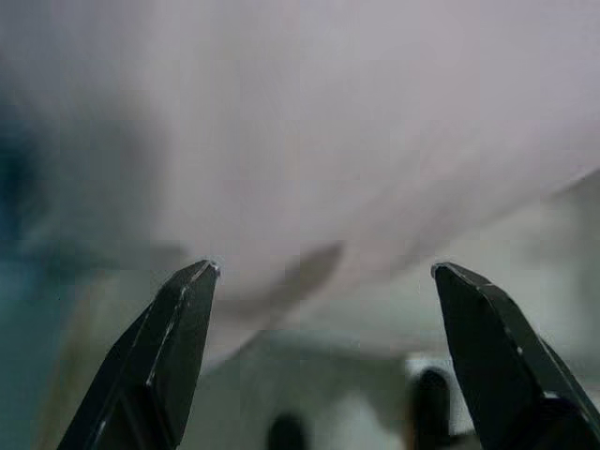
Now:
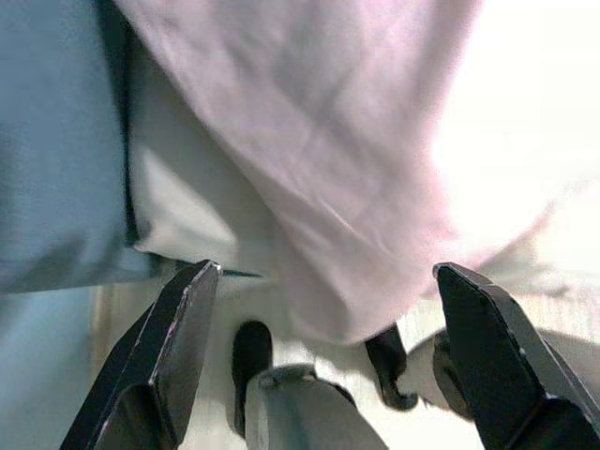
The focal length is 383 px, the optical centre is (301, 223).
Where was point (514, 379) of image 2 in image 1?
on the gripper
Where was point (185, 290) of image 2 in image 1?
on the gripper
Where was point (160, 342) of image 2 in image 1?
on the gripper
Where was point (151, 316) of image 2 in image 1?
on the gripper
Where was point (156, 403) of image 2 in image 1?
on the gripper
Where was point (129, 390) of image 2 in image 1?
on the gripper
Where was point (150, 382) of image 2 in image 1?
on the gripper
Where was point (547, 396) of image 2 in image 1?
on the gripper
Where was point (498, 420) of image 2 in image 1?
on the gripper
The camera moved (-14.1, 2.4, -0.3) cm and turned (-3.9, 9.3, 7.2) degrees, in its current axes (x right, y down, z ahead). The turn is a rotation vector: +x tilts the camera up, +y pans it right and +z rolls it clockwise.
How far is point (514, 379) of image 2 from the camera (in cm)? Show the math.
Match in image 1: it moves with the camera, so can't triangulate
Depth by eye ≈ 7.2 cm
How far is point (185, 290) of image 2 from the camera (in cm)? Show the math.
Match in image 1: it moves with the camera, so can't triangulate
Depth by eye ≈ 8.7 cm
